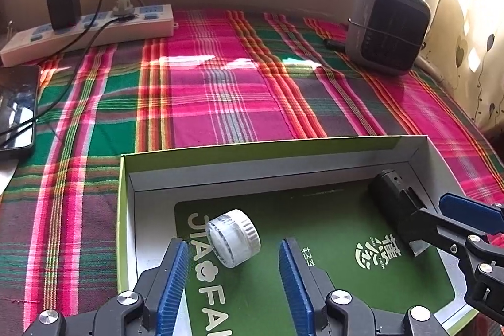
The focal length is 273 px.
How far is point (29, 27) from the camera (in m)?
0.36
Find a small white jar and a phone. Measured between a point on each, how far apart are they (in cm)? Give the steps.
Small white jar: at (234, 237), depth ≈ 12.9 cm
Phone: at (1, 112), depth ≈ 17.8 cm
Offset in the image plane ≈ 22.8 cm
Depth offset = 17.8 - 12.9 = 4.9 cm
Total distance = √(offset in the image plane² + depth offset²) = √(22.8² + 4.9²) = 23.3 cm
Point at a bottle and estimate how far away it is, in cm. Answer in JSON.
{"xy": [395, 196], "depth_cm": 16.5}
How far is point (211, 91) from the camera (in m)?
0.24
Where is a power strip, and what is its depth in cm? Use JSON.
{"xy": [89, 32], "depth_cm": 27.6}
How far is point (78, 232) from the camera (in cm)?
14.6
